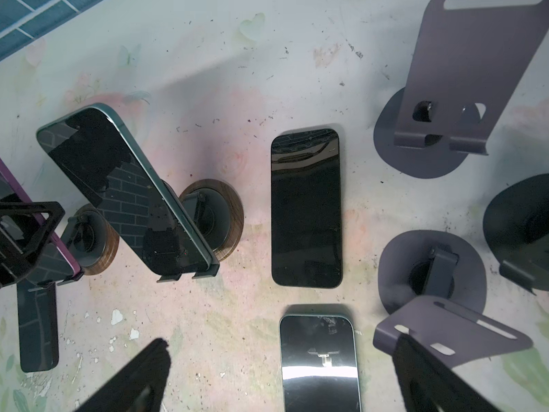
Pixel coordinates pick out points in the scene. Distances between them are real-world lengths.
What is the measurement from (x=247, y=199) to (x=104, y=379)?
0.29 meters

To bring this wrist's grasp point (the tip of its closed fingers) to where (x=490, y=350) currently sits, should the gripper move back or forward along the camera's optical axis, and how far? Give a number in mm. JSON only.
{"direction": "forward", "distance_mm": 46}

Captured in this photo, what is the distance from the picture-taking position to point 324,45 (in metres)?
0.26

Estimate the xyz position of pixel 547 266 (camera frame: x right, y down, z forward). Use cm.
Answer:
(17.9, 3.7, 14.7)

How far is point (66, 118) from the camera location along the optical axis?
155 mm

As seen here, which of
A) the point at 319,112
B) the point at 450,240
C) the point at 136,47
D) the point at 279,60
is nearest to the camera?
the point at 450,240

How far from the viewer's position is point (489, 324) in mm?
130

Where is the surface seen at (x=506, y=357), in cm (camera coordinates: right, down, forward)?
(18.6, 11.4, 17.8)

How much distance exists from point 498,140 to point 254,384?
1.032 ft

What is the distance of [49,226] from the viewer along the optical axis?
23.7 cm

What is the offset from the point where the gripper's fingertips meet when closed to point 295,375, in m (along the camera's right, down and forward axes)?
(0.020, 0.098, 0.124)

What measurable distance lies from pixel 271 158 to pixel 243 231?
82 mm

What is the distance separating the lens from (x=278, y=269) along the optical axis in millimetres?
238

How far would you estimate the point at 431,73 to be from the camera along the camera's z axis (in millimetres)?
147

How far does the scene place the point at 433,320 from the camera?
0.482ft

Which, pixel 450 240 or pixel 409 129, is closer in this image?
pixel 409 129

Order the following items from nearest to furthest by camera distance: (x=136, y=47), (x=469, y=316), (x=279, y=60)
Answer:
(x=469, y=316) < (x=279, y=60) < (x=136, y=47)

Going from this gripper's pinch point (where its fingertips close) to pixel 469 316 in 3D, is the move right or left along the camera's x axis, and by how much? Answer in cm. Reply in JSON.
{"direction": "right", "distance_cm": 11.2}

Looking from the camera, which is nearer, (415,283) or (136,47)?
(415,283)

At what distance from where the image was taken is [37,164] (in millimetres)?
390

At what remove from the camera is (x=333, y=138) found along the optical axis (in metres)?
0.23

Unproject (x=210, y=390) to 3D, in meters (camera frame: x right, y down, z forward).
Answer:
(-0.071, 0.191, 0.250)

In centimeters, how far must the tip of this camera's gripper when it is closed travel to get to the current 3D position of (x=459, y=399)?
6.0

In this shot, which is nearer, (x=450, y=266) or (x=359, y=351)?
(x=450, y=266)

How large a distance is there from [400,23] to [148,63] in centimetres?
32.1

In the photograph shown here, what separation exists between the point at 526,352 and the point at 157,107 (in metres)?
0.45

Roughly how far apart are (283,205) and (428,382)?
18.7cm
